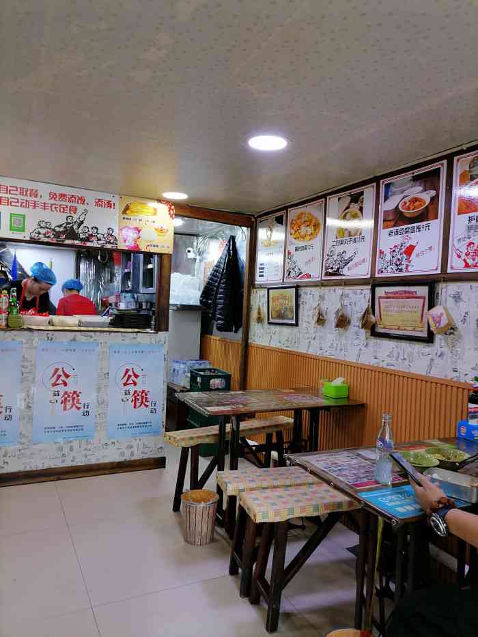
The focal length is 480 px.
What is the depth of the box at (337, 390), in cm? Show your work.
Endpoints: (322, 390), (349, 391)
True size ≈ 17.0 cm
Size in pixels = √((349 - 322)² + (391 - 390)²) = 27 px
Depth = focal length × true size / size in pixels = 480 × 17.0 / 27 = 302.2 cm
